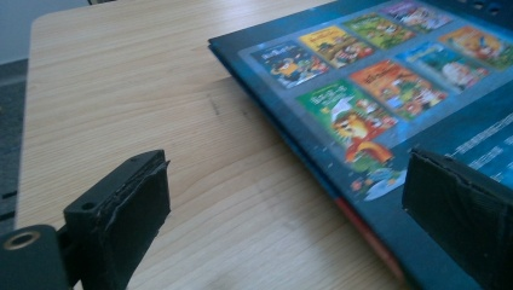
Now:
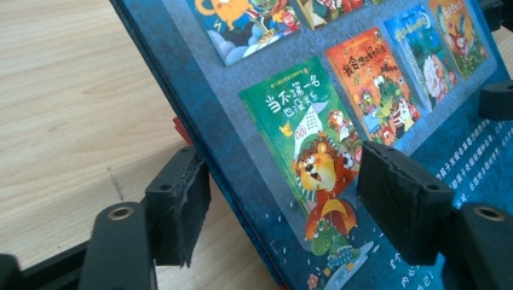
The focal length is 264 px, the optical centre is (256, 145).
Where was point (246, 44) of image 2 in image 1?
moved
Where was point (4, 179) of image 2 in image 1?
[138, 98]
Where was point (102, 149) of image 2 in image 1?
[203, 83]
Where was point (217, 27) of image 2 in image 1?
moved
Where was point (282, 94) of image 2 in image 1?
moved
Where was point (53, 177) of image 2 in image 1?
[169, 98]
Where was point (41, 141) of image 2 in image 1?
[162, 78]
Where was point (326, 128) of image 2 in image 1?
moved
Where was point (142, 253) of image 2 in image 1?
on the gripper
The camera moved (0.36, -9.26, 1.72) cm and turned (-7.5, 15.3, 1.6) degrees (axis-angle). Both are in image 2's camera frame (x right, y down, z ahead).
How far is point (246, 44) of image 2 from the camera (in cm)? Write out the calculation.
In image 1: it moved, so can't triangulate
Depth ≈ 8.7 cm
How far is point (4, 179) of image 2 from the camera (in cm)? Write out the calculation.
In image 1: (138, 98)
Lens distortion: small
With the camera's turn undone = (138, 98) rotated by (7.5, -15.3, -1.6) degrees = (30, 54)
Parallax in y = 54 − 179 = -125 px
Pixels from centre = 54 − 145 = -91 px
Depth = (focal length × move down − pixels from centre × move ahead) / parallax = (264 × (-9.26) − (-91) × 1.72) / (-125) = (-2444.64 − (-156.52)) / (-125) = -2288.12 / (-125) = 18.3 cm
